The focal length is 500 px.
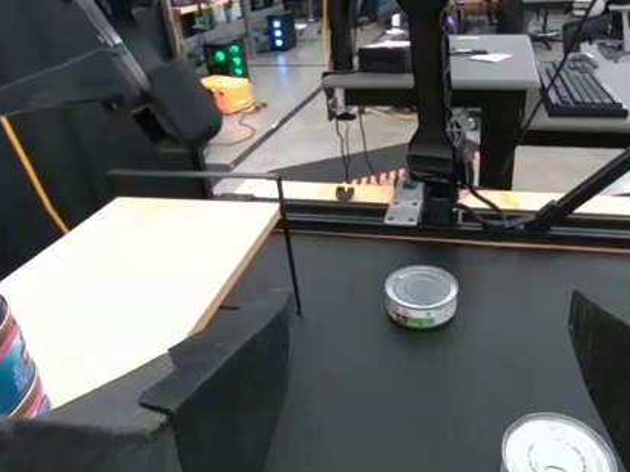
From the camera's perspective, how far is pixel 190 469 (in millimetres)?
67

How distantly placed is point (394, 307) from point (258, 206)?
198 millimetres

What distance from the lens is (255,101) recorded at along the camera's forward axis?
15.420ft

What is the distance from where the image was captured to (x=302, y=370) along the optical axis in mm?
543

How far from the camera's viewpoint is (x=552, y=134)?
1.026 meters

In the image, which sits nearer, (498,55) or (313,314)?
(313,314)

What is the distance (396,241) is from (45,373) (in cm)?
51.2

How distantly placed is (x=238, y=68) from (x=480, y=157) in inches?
182.00

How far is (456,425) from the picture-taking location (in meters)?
0.454

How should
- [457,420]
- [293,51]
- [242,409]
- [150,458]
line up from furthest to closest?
[293,51] > [457,420] > [242,409] > [150,458]

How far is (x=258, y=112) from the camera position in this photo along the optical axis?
446.1cm

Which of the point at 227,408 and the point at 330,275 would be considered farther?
the point at 330,275

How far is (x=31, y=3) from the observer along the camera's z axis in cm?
164.2

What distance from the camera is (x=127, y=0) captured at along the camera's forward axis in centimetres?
24.2

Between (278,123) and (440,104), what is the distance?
141.10 inches

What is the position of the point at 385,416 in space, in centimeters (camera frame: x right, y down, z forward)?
(6.9, 17.4, 47.5)

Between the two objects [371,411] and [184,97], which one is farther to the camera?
[371,411]

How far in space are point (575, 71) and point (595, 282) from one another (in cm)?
91.4

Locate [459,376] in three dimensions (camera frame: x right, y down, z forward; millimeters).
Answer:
(152, 147, 506)

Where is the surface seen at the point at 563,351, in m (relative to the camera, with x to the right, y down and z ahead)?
(0.273, 0.128, 0.515)

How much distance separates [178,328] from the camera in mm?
384

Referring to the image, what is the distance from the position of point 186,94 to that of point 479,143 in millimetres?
937

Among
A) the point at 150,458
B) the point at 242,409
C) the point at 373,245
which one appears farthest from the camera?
the point at 373,245
